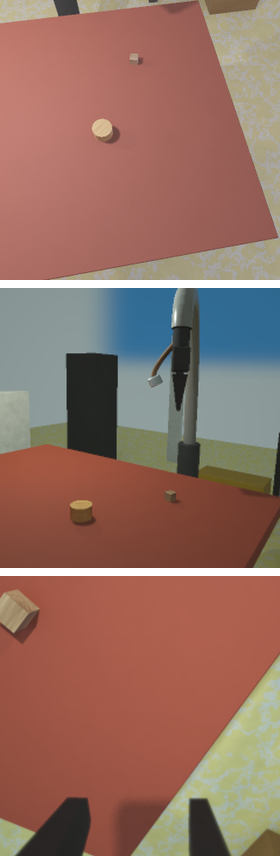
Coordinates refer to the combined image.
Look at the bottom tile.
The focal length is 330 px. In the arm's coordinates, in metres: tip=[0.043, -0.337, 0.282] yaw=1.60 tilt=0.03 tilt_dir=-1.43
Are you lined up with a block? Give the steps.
Block: pixel (14, 610)
Spot straight below the gripper: (175, 629)
Gap right in the image ≈ -0.114 m
Gap up in the image ≈ 0.015 m
Image right, in the arm's axes = (cos(yaw), sin(yaw)) = (cos(1.60), sin(1.60)) = (-0.029, 1.000)
Image up, in the arm's axes = (-sin(yaw), cos(yaw)) = (-1.000, -0.029)
Move = gap right · image right + gap up · image up = -0.114 · (-0.029, 1.000) + 0.015 · (-1.000, -0.029) = (-0.012, -0.114) m
Target = tip + move = (0.043, -0.337) + (-0.012, -0.114) = (0.031, -0.451) m
Length of the move = √((-0.012)² + (-0.114)²) = 0.115 m
Lined up (within 0.02 m)? 0.115 ≥ 0.02, so no
